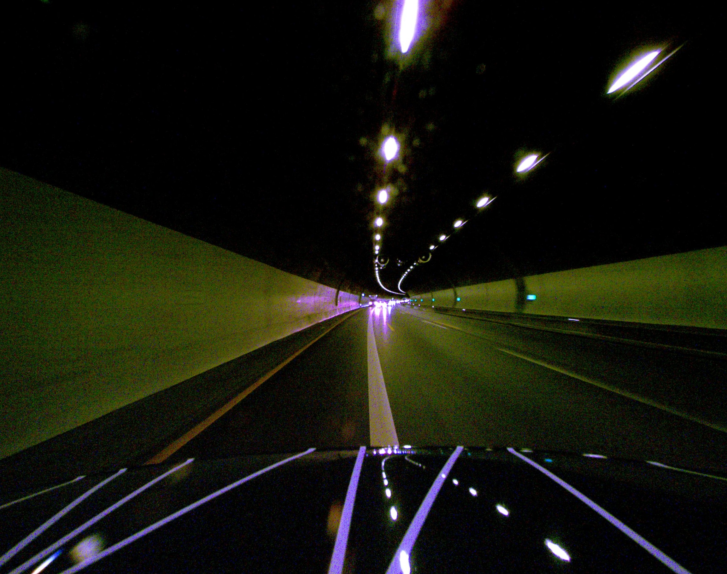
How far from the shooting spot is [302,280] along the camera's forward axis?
54.2 ft

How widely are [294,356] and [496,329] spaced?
11938 millimetres

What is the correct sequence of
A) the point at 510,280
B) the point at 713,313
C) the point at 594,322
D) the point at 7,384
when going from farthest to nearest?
the point at 510,280 → the point at 594,322 → the point at 713,313 → the point at 7,384

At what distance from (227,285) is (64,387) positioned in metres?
4.70

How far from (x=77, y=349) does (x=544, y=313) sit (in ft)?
78.5

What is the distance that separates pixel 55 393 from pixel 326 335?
10874 millimetres

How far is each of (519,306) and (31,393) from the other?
27.3 meters

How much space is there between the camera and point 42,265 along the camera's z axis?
11.5 feet

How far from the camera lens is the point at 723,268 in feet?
33.8

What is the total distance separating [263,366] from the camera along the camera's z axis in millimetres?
7236

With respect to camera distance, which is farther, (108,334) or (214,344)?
(214,344)

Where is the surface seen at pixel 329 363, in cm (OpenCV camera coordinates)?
(-93, 209, 770)

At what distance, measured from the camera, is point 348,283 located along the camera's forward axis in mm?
41353

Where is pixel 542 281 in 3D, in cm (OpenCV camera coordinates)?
(1309, -34, 2101)

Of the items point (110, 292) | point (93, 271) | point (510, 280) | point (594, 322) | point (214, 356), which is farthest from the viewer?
point (510, 280)

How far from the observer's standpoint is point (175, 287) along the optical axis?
5936 mm

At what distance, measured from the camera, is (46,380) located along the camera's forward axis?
346 cm

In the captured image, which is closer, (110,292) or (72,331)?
(72,331)

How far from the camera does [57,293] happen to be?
12.1 ft

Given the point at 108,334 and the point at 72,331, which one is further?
the point at 108,334

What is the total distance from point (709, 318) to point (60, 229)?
18230 mm

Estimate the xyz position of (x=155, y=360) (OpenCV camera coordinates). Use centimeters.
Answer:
(-383, 135, 521)

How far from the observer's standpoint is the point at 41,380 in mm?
3401
